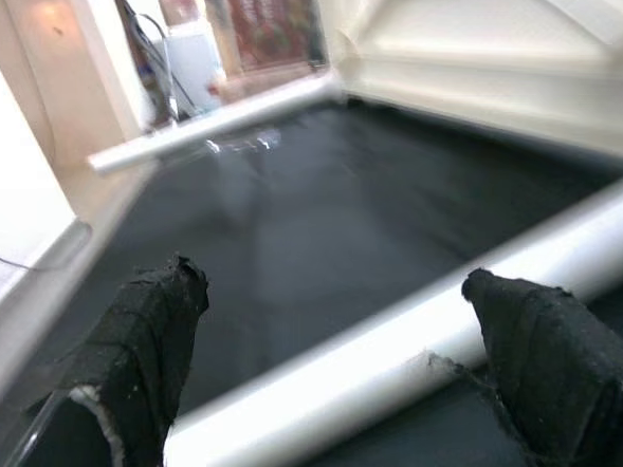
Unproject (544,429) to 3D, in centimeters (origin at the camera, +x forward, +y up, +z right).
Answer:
(7.6, -3.5, 4.1)

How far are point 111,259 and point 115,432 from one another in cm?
31.1

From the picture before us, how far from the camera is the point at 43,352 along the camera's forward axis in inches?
10.12

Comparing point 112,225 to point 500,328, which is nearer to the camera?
point 500,328

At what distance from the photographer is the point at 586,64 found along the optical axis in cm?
30.8

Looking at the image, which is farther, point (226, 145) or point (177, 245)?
point (226, 145)

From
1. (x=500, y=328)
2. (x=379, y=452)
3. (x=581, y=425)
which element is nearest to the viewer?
(x=581, y=425)

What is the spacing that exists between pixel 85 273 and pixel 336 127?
33.0 centimetres

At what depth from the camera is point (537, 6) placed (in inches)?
12.84

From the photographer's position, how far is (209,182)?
0.454 meters

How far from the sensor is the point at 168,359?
0.080 metres

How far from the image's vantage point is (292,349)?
0.717 feet

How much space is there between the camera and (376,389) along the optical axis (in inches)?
7.03

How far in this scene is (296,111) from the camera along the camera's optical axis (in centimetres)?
63.8

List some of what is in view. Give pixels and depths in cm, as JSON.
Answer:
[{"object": "leg", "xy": [391, 357], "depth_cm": 18.5}]

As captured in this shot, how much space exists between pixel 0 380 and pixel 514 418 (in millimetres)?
272

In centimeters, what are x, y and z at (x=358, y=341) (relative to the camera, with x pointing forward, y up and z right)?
(21.3, -5.4, 2.3)

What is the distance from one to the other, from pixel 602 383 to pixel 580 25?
1.067 ft
